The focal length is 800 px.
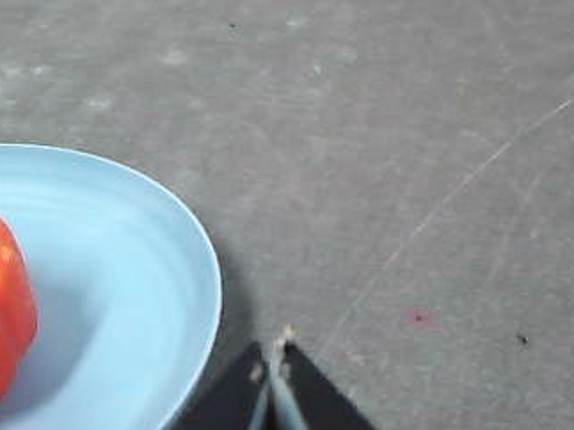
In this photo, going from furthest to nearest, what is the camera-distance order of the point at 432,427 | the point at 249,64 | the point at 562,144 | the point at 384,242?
1. the point at 249,64
2. the point at 562,144
3. the point at 384,242
4. the point at 432,427

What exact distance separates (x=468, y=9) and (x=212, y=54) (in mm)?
176

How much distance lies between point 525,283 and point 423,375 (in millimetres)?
66

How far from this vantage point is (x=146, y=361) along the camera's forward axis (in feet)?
0.914

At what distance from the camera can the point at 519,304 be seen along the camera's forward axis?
1.012 feet

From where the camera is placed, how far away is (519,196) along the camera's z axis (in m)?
0.364

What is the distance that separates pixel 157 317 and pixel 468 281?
0.123m

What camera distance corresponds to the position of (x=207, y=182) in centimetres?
37.1

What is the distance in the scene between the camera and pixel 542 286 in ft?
1.039

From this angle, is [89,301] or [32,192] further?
[32,192]

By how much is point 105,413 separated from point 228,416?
175 mm

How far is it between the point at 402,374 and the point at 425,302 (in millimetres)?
37

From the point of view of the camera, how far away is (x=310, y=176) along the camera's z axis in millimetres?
374

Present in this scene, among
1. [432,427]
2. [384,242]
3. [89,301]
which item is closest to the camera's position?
[432,427]

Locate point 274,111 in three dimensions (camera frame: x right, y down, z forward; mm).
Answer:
(-7, -55, 422)

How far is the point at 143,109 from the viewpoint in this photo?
0.422 m

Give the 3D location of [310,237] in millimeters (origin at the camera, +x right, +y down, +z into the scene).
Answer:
(10, 9, 340)

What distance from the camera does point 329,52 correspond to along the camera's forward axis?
0.476 metres

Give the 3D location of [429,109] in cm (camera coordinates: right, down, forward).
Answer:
(7.5, -5.6, 42.5)

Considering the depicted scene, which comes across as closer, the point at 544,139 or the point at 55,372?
the point at 55,372

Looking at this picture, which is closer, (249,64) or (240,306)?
(240,306)

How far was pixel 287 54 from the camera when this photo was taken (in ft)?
1.561

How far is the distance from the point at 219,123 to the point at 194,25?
0.120 metres
